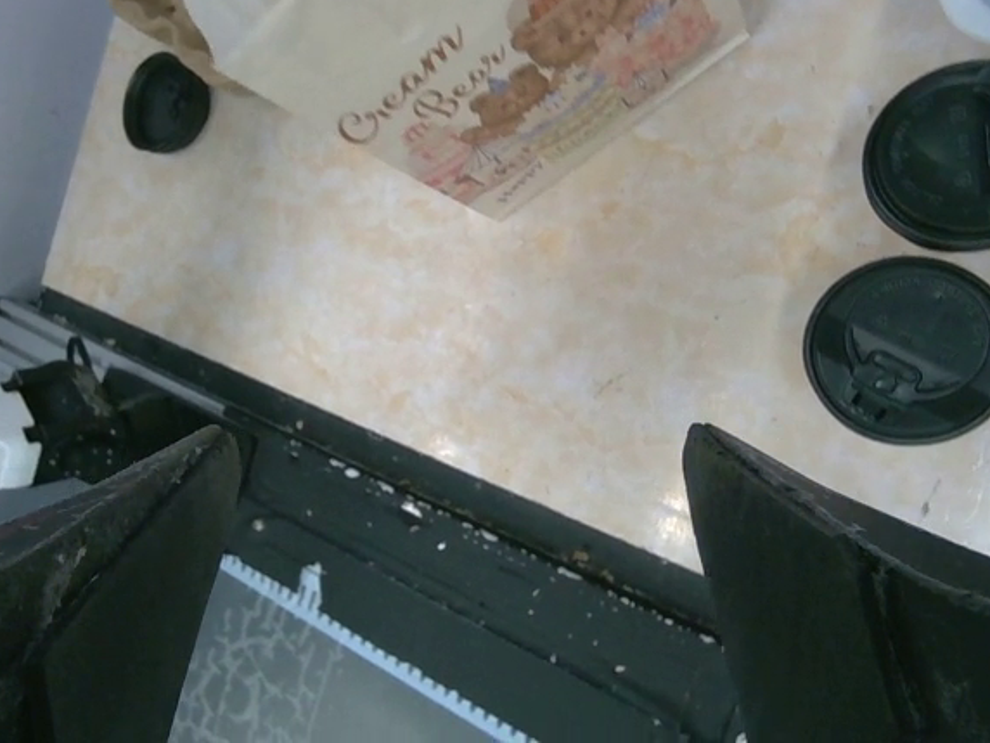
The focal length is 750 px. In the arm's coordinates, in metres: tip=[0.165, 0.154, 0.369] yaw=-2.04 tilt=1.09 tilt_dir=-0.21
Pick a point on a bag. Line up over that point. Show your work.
Bag: at (476, 40)
Going straight down, the gripper lands at: (723, 447)
Error right in the picture: about -0.078 m
Error up in the picture: about 0.194 m
Picture right, in the arm's axes = (cos(yaw), sin(yaw)) = (cos(-2.04), sin(-2.04)) = (-0.452, -0.892)
Picture up, in the arm's axes = (-sin(yaw), cos(yaw)) = (0.892, -0.452)
Move = error right * picture right + error up * picture up = -0.078 * (-0.452, -0.892) + 0.194 * (0.892, -0.452) = (0.208, -0.018) m
Target = tip + move = (0.165, 0.154) + (0.208, -0.018) = (0.373, 0.136) m
Distance to move = sqrt(0.208^2 + (-0.018)^2) = 0.209 m
Already lined up (within 0.02 m)? 0.209 >= 0.02, so no
